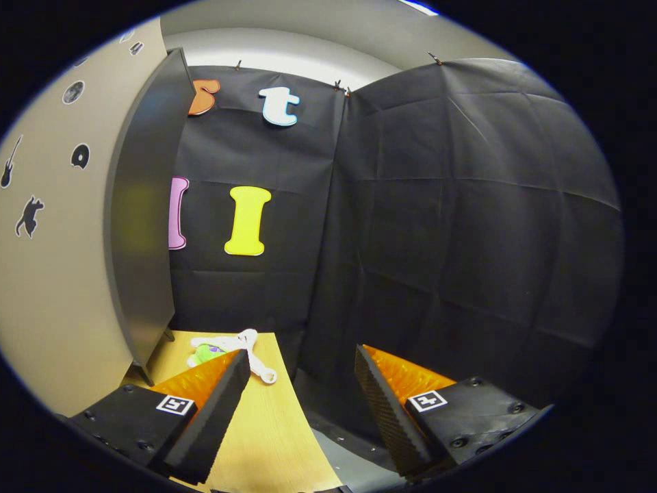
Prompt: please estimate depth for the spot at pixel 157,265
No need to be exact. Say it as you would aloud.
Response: Forty-three centimetres.

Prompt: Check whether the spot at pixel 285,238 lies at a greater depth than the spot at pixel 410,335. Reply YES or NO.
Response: YES.

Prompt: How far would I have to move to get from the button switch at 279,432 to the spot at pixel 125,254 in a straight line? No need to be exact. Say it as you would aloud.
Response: No button switch in this image.

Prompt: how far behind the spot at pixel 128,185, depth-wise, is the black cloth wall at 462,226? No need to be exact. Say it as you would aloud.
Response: Twenty-six centimetres.

